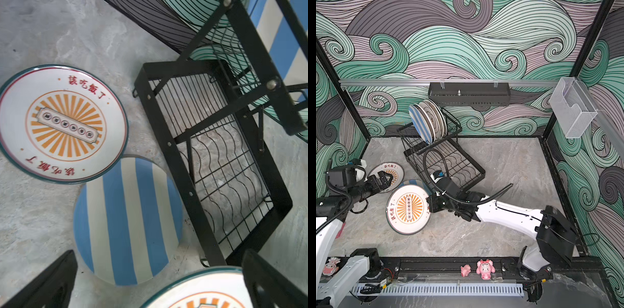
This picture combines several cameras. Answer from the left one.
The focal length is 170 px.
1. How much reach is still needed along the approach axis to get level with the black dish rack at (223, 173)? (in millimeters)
297 mm
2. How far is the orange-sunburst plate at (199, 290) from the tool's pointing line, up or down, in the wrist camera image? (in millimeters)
85 mm down
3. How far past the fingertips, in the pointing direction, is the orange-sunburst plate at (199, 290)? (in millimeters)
29 mm
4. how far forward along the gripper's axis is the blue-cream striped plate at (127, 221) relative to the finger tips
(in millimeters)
169 mm
